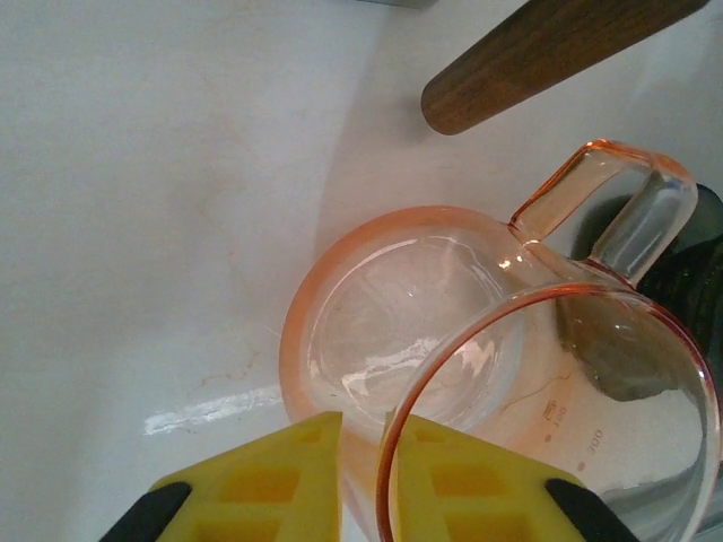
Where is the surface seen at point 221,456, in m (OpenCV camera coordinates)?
(-0.023, 0.031, 0.072)

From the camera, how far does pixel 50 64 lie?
125 mm

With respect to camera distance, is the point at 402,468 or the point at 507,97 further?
the point at 507,97

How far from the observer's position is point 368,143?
0.156 meters

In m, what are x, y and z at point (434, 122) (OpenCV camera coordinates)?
(0.023, -0.048, 0.142)

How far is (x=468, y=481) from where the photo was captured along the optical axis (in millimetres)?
70

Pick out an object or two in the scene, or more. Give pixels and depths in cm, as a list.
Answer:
- jug [417, 328]: 16.7 cm

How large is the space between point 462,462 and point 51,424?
13.4 cm

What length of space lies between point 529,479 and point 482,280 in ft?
0.372

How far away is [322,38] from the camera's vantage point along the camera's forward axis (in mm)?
146

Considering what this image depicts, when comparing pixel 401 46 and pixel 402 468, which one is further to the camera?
pixel 401 46

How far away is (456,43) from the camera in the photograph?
16.0cm

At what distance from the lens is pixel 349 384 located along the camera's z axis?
163 millimetres

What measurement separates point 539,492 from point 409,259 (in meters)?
0.108

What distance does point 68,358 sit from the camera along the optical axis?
0.450 feet

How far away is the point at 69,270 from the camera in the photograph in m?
0.134

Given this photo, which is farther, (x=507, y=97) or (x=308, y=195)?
(x=308, y=195)

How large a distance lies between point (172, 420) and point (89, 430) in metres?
0.025
